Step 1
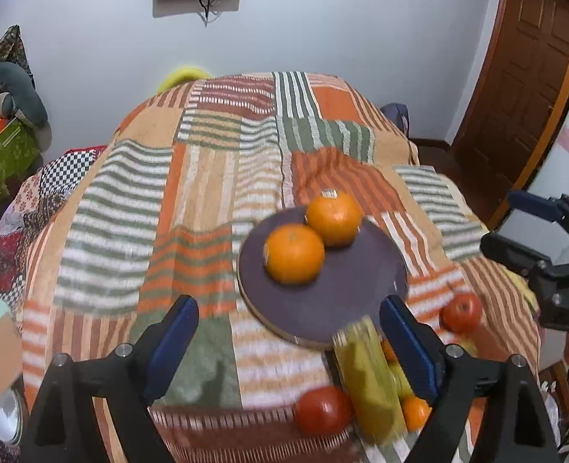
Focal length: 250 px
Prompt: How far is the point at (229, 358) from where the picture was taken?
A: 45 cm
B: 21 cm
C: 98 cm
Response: B

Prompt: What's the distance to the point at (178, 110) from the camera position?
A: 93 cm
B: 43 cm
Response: B

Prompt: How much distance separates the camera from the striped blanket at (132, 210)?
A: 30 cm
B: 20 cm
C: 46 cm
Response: A

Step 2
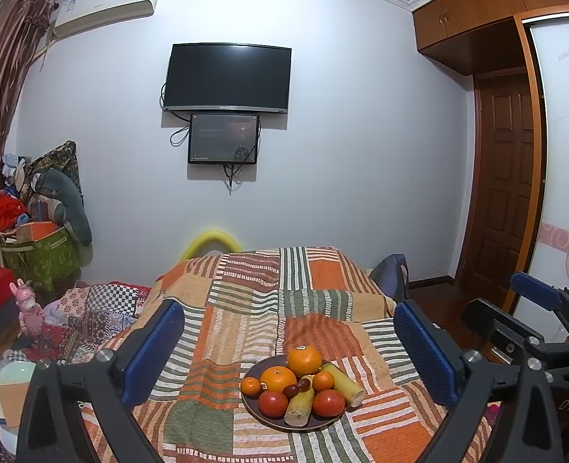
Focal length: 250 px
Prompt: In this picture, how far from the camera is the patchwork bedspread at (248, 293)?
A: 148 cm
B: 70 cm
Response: B

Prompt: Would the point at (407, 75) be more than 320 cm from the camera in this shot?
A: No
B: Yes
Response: A

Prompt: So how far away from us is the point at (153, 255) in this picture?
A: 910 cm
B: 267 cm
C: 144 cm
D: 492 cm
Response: C

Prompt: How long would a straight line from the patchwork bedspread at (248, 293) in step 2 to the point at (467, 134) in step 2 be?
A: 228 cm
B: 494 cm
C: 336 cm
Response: A

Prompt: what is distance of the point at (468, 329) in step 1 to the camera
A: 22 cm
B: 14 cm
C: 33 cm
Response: A

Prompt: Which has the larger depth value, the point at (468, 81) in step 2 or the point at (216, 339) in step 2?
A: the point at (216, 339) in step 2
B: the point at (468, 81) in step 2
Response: B

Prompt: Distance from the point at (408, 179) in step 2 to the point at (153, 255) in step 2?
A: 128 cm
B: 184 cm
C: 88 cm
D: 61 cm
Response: B

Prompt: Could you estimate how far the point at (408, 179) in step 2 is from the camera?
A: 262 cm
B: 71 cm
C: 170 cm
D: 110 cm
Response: C

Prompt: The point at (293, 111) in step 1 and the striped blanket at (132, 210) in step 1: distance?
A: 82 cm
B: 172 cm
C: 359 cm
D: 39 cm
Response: D

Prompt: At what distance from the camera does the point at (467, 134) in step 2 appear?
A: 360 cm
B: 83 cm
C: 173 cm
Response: C

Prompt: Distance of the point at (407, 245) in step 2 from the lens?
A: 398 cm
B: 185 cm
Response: B

